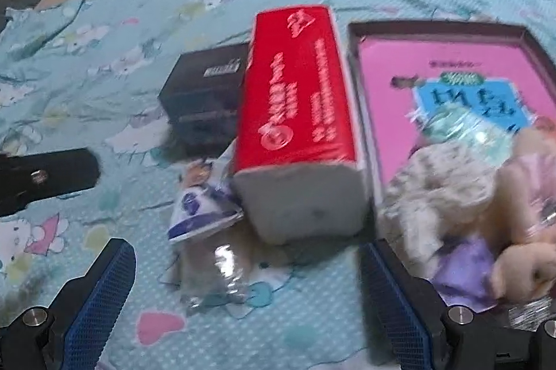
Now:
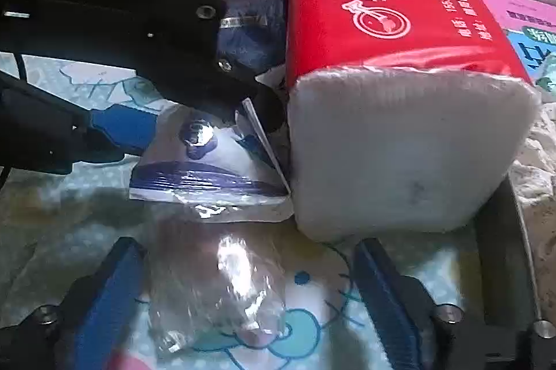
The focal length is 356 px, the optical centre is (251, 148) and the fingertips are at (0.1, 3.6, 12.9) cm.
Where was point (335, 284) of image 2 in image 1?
[283, 268]
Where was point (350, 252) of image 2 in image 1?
[292, 250]
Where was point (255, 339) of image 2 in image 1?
[236, 299]
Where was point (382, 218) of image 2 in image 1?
[304, 231]
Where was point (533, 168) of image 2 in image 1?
[402, 194]
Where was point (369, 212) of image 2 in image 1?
[295, 228]
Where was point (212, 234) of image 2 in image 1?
[212, 246]
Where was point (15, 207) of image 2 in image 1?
[88, 239]
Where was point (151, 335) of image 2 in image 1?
[182, 301]
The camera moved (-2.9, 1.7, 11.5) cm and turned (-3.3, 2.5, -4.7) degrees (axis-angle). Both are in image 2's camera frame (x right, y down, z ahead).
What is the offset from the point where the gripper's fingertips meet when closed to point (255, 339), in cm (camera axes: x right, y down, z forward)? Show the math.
In image 1: (236, 299)
Lens distortion: too large to triangulate
Depth ≈ 11.7 cm
Right of the camera ≈ 0.1 cm
Down from the camera ≈ 7.0 cm
From the fingertips = (right, down, depth) − fingertips = (0.1, 7.0, 11.7) − (0.1, 3.6, 12.9) = (0.0, 3.4, -1.2) cm
Between the fingers? no
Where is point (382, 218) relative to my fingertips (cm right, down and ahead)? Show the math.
In image 1: (304, 231)
Lens distortion: too large to triangulate
Depth ≈ 12.8 cm
Right of the camera ≈ 5.0 cm
Down from the camera ≈ 2.7 cm
From the fingertips = (right, down, depth) − fingertips = (5.0, 2.7, 12.8) − (0.1, 3.6, 12.9) = (4.9, -0.9, -0.1) cm
Between the fingers? maybe
